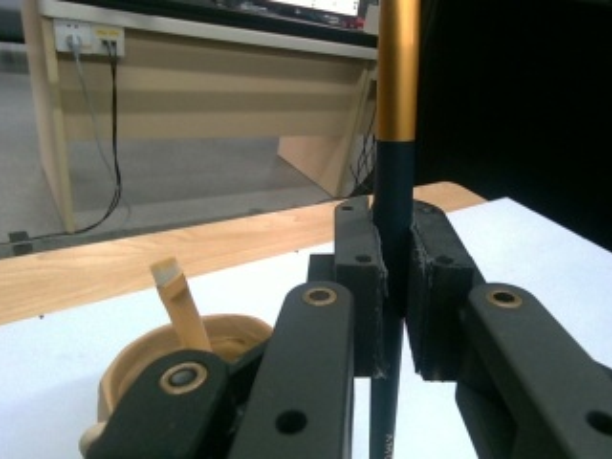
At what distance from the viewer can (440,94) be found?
138.0 cm

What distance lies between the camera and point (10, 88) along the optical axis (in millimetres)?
2725

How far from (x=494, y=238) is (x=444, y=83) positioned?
1031 mm

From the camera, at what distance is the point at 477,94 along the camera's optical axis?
49.85 inches

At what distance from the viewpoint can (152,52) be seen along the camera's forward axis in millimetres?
1348

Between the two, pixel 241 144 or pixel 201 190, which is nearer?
pixel 201 190

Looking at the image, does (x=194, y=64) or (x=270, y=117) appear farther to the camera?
(x=270, y=117)

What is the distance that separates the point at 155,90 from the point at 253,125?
0.388m

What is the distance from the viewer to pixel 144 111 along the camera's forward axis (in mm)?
1434

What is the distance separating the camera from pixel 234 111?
1.602m

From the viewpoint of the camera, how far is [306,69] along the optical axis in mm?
1654

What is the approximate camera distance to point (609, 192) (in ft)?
3.223

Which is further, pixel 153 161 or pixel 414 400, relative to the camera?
pixel 153 161

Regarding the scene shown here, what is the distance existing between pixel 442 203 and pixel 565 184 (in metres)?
0.707

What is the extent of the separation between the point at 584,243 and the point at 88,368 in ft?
1.843

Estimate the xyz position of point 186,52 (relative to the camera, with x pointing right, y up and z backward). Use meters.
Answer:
(-0.389, 0.581, -1.398)

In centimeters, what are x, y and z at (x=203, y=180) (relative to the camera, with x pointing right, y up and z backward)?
(-48.8, 23.6, -205.8)
